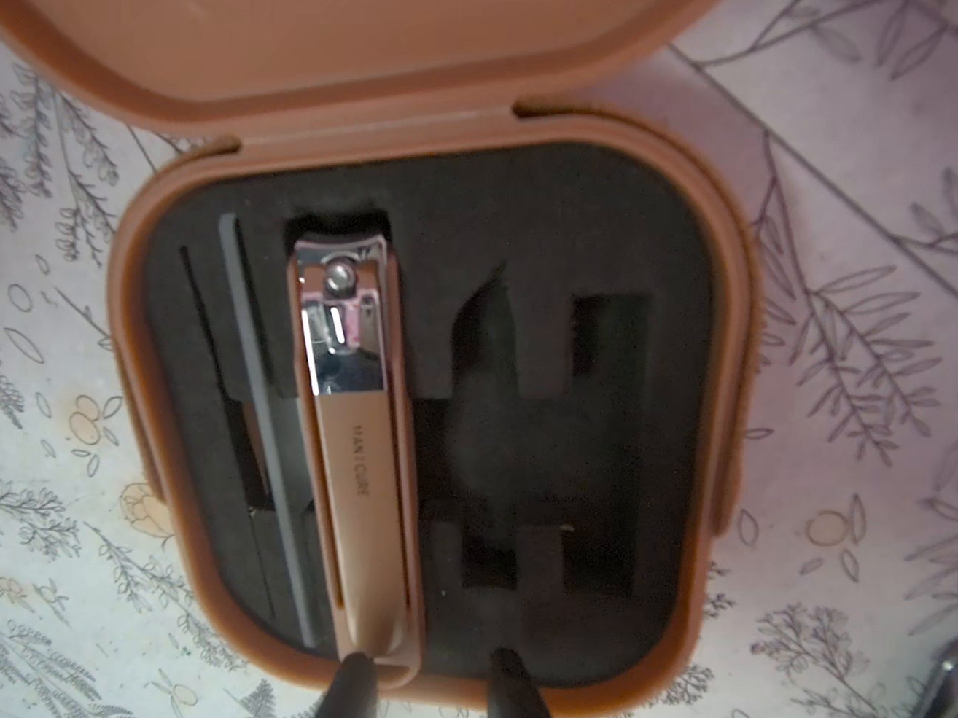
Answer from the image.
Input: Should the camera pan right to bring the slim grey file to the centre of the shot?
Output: No
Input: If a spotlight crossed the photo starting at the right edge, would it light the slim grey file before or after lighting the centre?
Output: After
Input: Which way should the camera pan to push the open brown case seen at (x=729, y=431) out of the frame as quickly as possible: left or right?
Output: Left
